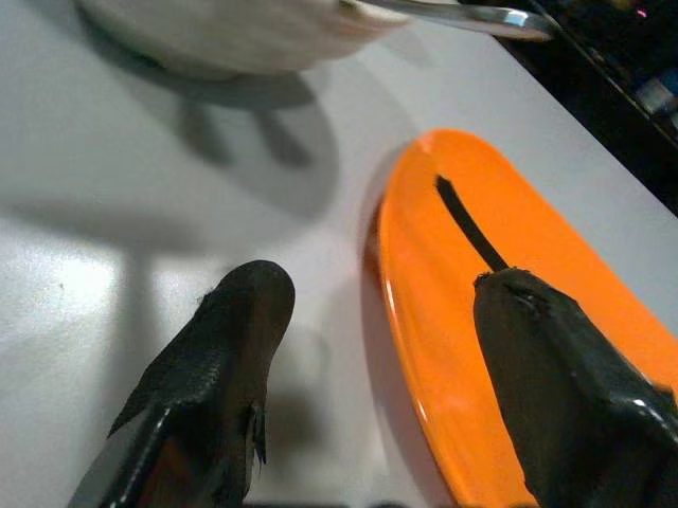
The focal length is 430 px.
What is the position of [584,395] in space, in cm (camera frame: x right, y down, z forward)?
(3.5, 2.1, 6.2)

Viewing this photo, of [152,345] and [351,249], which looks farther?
[351,249]

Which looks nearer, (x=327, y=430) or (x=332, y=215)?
(x=327, y=430)

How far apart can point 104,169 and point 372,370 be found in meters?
0.102

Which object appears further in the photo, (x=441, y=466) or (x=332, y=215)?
(x=332, y=215)

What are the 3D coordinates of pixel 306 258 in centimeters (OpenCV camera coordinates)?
(-1.2, 0.2, 15.6)

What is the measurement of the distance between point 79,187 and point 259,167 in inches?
2.50

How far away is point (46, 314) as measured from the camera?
0.101 metres

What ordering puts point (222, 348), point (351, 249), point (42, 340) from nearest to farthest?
point (222, 348), point (42, 340), point (351, 249)

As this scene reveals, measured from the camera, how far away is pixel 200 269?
0.423ft

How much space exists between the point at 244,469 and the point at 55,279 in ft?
0.219

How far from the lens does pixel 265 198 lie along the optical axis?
6.31 inches

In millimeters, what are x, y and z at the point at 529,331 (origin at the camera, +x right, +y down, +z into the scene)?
(34, 14, 77)

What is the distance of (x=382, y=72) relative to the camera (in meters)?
0.282

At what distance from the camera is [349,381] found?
13.0 centimetres

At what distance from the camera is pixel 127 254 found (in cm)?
11.9

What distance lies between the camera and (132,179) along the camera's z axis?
0.132 m

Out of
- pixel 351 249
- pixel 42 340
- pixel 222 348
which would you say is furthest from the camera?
pixel 351 249

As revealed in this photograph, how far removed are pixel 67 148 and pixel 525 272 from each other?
0.128 m

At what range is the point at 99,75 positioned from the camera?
0.471 ft

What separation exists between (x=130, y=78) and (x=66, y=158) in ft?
0.145

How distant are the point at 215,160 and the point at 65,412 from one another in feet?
0.305

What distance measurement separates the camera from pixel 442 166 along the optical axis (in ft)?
0.737
